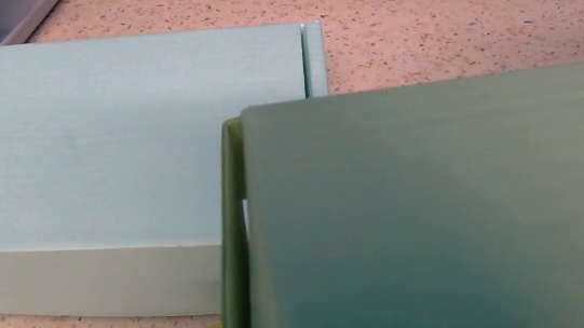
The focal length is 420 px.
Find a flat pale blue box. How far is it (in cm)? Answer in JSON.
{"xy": [97, 147], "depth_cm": 13.8}
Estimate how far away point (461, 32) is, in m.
0.225
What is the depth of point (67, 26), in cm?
26.4
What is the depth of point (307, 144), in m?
0.072
